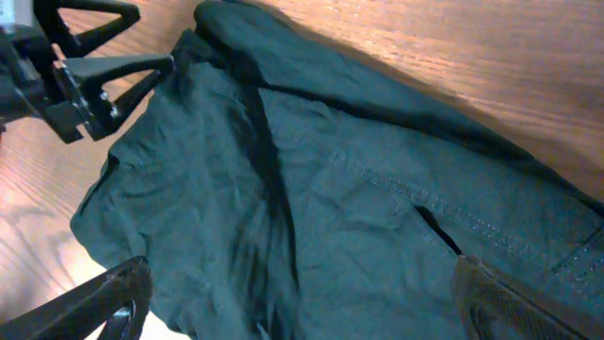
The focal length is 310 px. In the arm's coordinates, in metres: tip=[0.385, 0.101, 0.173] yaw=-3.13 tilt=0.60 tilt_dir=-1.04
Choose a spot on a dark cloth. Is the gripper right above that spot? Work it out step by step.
Dark cloth: pixel (341, 208)
Going straight down, the gripper lands at: (364, 229)
Gap right in the image ≈ -0.020 m
Gap up in the image ≈ 0.016 m
Image right, in the arm's axes = (cos(yaw), sin(yaw)) = (cos(-3.13), sin(-3.13)) = (-1.000, -0.012)
Image up, in the arm's axes = (-sin(yaw), cos(yaw)) = (0.012, -1.000)
Move = gap right * image right + gap up * image up = -0.020 * (-1.000, -0.012) + 0.016 * (0.012, -1.000) = (0.020, -0.016) m
Goal = tip + move = (0.385, 0.101) + (0.020, -0.016) = (0.405, 0.085) m
Length of the move = sqrt(0.020^2 + (-0.016)^2) = 0.026 m
Lined up (within 0.02 m)? 0.026 >= 0.02, so no
